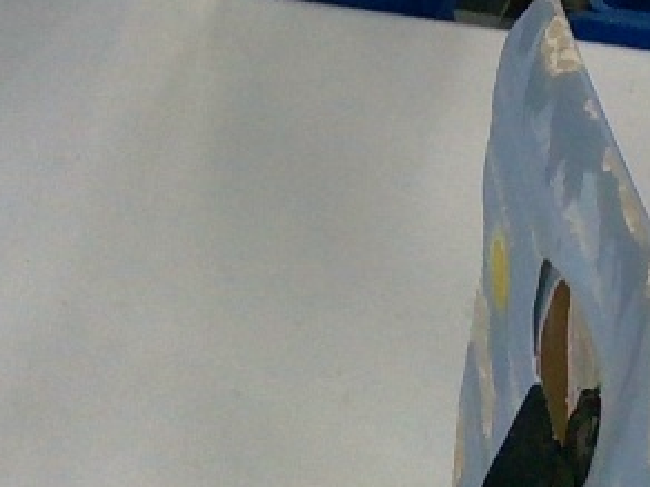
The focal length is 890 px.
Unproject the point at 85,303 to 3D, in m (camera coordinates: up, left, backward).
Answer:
(-0.019, 0.074, -0.302)

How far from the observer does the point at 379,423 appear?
0.854 ft

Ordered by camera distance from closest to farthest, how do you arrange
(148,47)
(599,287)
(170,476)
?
1. (599,287)
2. (170,476)
3. (148,47)

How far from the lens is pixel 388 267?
0.290 m

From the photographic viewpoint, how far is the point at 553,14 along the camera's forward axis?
0.371 ft

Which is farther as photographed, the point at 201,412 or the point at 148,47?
the point at 148,47

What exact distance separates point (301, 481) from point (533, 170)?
6.49 inches

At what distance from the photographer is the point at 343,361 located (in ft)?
0.898

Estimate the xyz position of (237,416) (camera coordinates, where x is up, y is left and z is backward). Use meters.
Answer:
(-0.050, 0.024, -0.269)

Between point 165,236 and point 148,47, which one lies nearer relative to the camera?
point 165,236

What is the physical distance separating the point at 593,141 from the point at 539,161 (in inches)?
0.60

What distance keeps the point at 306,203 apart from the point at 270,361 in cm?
5.9

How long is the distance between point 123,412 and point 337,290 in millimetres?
72

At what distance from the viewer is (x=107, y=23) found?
376 millimetres

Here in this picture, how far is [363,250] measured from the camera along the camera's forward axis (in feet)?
0.966

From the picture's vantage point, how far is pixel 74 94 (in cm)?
35.7

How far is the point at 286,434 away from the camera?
26.4 cm

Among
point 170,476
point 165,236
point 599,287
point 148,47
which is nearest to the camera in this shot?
point 599,287

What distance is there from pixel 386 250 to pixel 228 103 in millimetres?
92

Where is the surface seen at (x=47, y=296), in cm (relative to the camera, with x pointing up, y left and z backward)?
(-1.7, 8.7, -30.5)

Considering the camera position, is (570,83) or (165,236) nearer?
(570,83)

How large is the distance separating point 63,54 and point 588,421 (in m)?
0.327

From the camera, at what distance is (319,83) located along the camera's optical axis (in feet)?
1.113
